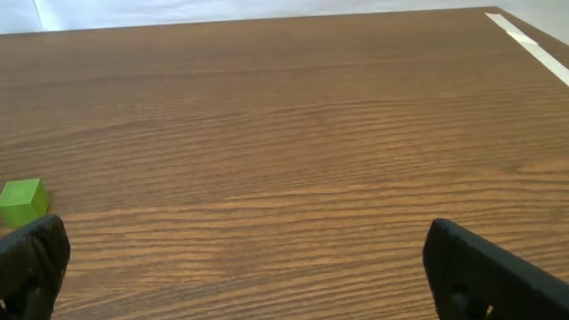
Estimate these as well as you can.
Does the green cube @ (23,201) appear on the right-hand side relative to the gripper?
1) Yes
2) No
2) No
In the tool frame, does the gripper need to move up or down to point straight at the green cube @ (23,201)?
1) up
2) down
2) down
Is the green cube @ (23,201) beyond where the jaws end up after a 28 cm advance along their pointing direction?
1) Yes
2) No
2) No
